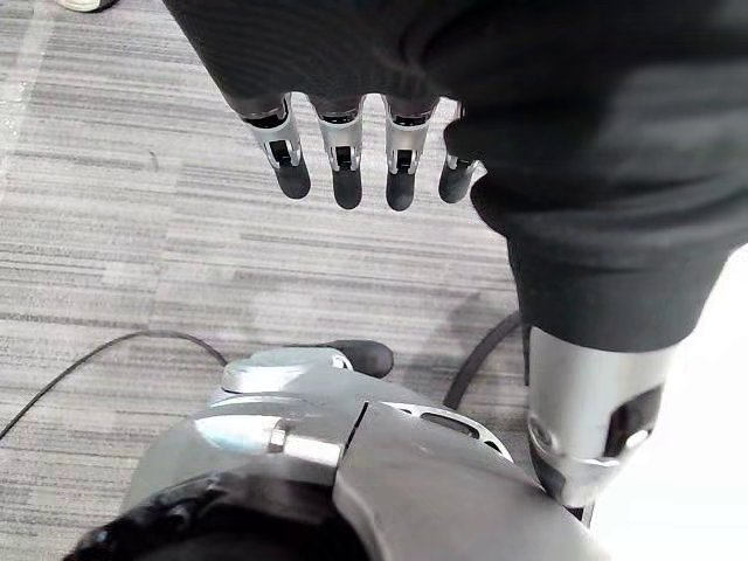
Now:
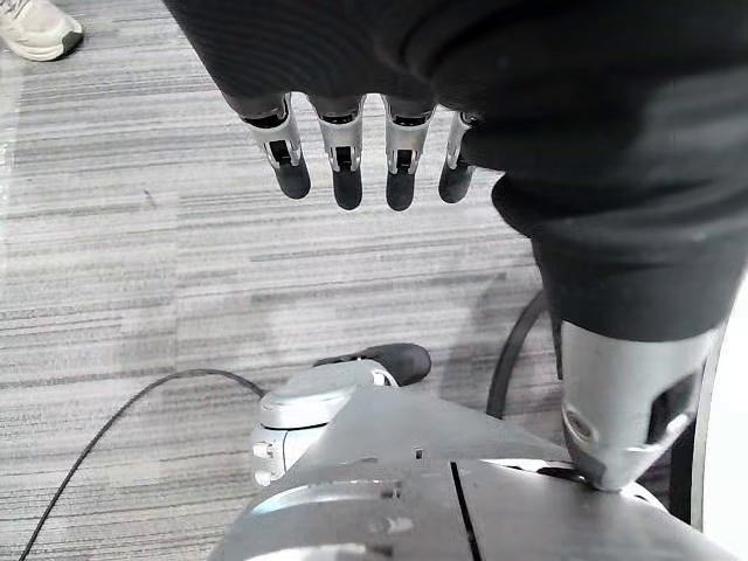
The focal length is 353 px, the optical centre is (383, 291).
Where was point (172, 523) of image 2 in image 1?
[115, 473]
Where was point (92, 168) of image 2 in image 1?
[105, 121]
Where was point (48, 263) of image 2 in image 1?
[44, 204]
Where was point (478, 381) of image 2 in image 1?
[435, 390]
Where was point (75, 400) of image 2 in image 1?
[44, 339]
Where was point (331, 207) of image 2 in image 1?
[328, 201]
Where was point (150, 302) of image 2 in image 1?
[135, 259]
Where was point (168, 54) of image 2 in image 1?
hidden
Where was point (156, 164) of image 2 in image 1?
[167, 128]
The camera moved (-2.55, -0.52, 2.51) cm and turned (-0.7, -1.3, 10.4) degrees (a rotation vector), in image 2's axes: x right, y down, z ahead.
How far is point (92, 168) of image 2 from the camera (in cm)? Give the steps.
Same point in image 1: (105, 121)
Lens distortion: small
Corrected for the turn = (105, 121) rotated by (0.7, 1.3, -10.4) degrees = (90, 171)
Parallax in y = 171 − 168 = 3 px, too small to triangulate
Depth by eye ≈ 60.3 cm
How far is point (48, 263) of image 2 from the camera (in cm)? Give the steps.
Same point in image 1: (44, 204)
Lens distortion: small
Corrected for the turn = (44, 204) rotated by (0.7, 1.3, -10.4) degrees = (48, 262)
Parallax in y = 262 − 263 = -1 px, too small to triangulate
Depth by eye ≈ 57.9 cm
